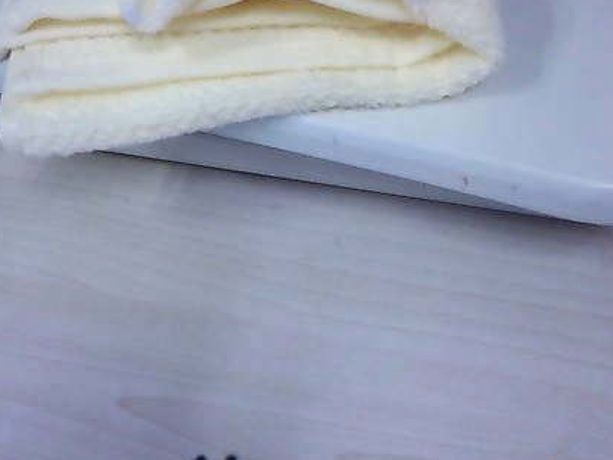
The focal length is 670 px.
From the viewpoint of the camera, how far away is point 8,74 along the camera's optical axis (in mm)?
244

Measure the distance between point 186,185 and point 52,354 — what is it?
96 millimetres

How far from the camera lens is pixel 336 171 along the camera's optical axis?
0.264m

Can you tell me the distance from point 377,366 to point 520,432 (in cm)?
5.3

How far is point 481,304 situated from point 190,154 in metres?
0.135

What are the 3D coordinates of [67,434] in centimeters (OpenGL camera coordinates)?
(-8.3, -7.1, -23.3)

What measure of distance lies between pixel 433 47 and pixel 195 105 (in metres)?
0.085

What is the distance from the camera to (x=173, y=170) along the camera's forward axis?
12.27 inches

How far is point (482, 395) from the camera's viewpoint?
244mm

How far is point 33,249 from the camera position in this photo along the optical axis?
285 millimetres

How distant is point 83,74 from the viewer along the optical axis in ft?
0.772

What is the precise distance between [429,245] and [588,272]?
2.51 inches

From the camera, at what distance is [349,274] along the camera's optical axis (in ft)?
0.910

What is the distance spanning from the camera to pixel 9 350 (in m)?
0.254

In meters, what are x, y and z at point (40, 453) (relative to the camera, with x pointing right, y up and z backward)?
(-0.090, -0.076, -0.229)

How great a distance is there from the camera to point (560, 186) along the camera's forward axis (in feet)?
0.700

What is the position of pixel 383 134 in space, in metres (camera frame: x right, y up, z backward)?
(0.026, 0.032, -0.228)

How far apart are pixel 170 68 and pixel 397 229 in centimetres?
12.0
